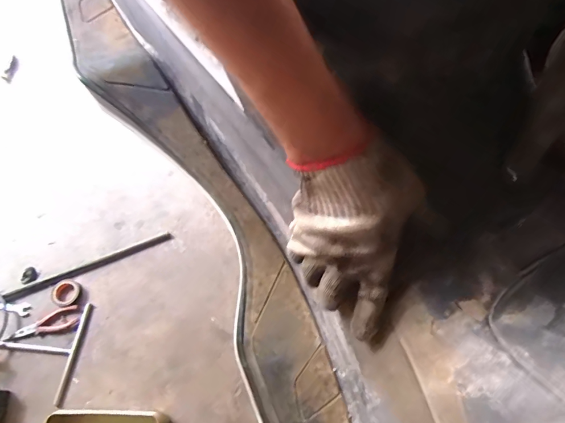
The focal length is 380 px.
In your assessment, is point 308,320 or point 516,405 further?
point 308,320

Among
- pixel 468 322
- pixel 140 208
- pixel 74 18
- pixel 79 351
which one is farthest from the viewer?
pixel 140 208

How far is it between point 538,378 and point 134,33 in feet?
1.891

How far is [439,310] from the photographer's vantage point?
0.306m

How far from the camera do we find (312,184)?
288mm

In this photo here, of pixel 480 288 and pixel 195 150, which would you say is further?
pixel 195 150

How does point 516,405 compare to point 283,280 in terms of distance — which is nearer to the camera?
point 516,405

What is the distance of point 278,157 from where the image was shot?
0.368m

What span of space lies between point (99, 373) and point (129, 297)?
0.527 ft

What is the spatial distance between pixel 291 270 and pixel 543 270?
0.280 meters

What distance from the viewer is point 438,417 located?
0.957ft

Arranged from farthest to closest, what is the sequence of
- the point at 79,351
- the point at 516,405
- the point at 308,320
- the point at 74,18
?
1. the point at 79,351
2. the point at 74,18
3. the point at 308,320
4. the point at 516,405

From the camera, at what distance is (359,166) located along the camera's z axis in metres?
0.271

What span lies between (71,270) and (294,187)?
2.411 feet

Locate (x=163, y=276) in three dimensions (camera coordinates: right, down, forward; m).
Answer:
(-0.271, 0.147, 0.869)

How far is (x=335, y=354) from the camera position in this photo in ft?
1.547

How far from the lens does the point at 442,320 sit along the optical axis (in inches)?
11.89

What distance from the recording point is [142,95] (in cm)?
49.2

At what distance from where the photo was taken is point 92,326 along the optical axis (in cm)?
82.2

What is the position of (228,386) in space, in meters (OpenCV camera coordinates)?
(-0.107, 0.348, 0.762)

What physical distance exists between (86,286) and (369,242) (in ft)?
2.562

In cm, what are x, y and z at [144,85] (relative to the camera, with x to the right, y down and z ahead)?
(-17.8, -16.3, 49.6)

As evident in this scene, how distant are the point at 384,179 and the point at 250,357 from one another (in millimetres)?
301
